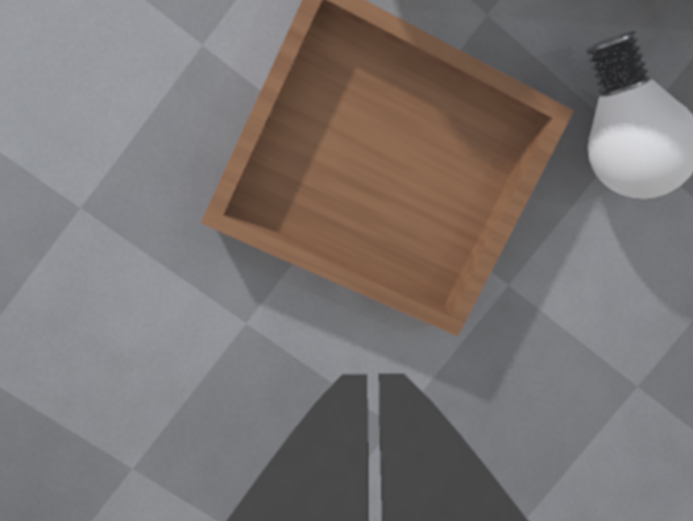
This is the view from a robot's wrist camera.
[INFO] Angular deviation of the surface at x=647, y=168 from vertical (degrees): 59°
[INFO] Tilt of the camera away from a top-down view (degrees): 14°
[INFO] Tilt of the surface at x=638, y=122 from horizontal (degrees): 38°
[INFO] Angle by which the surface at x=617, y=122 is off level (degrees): 57°
